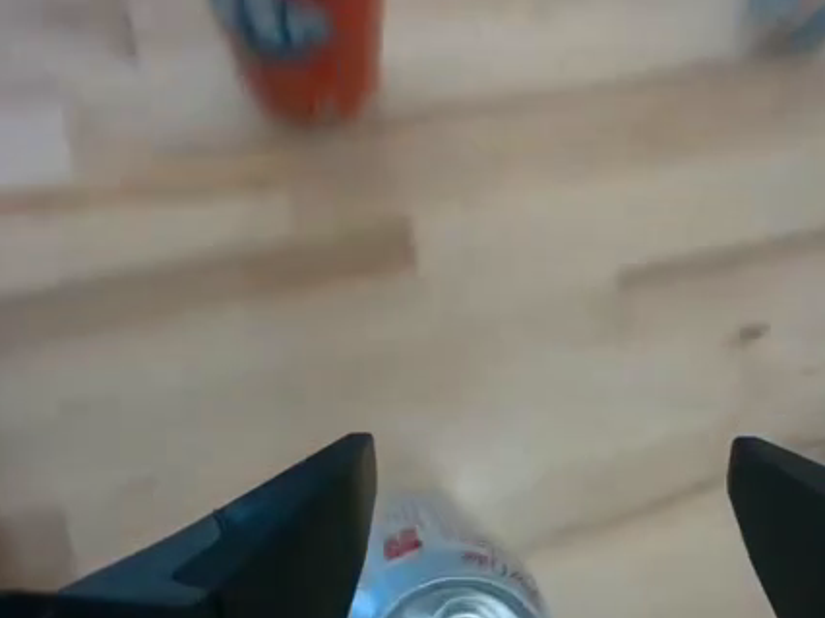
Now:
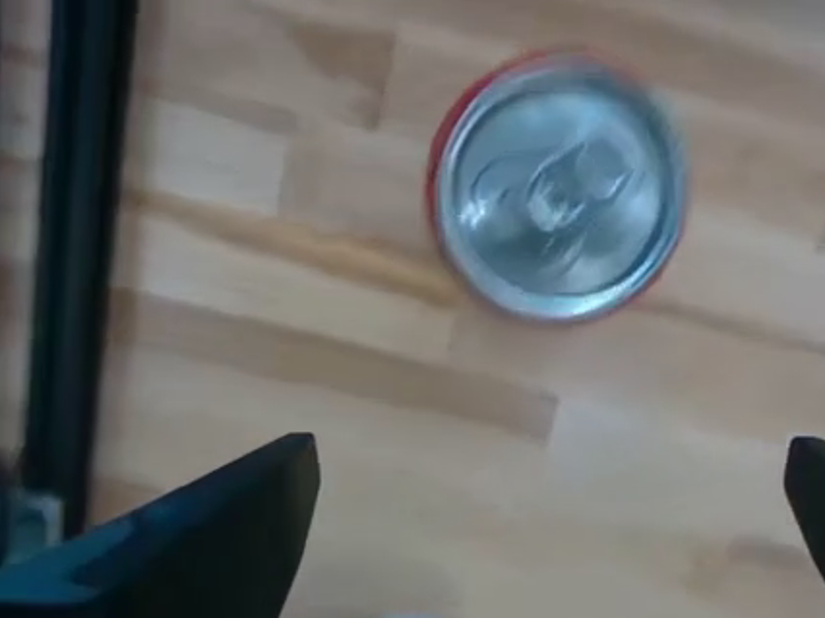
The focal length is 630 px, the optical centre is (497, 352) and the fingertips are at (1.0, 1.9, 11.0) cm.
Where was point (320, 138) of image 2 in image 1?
[89, 89]
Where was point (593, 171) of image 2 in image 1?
out of view
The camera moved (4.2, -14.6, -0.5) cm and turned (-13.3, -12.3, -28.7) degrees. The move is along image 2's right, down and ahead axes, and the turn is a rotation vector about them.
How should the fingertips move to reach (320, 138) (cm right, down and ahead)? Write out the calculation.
Same point in image 1: (89, 89)
Lens distortion: small
Corrected for the turn = (89, 89) rotated by (13.3, 12.3, 28.7) degrees = (424, -218)
Shift in y = -218 - 138 = -356 px
Pixels from centre = -218 - 352 = -570 px
Depth = (focal length * move down - pixels from centre * move ahead) / shift = (630 * (-14.6) - (-570) * (-0.5)) / (-356) = (-9198 - 285) / (-356) = -9483 / (-356) = 26.6 cm
Right of the camera = (x - centre x) * depth / focal length = (320 - 497) * 26.6 / 630 = -7.5 cm
Down from the camera = (y - centre y) * depth / focal length = (138 - 352) * 26.6 / 630 = -9.0 cm
Offset = (right, down, depth) - fingertips = (-7.5, -9.0, 26.6) - (1.0, 1.9, 11.0) = (-8.5, -10.9, 15.6) cm
Would the fingertips close on that exact spot? no
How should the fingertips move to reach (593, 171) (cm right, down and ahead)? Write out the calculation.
Same point in image 1: out of view, so can't triangulate
Estimated depth ≈ 14.1 cm
Right of the camera = (x - centre x) * depth / focal length = (593 - 497) * 14.1 / 630 = 2.1 cm
Down from the camera = (y - centre y) * depth / focal length = (171 - 352) * 14.1 / 630 = -4.1 cm
Offset = (right, down, depth) - fingertips = (2.1, -4.1, 14.1) - (1.0, 1.9, 11.0) = (1.1, -6.0, 3.1) cm
Would the fingertips close on that exact spot? no
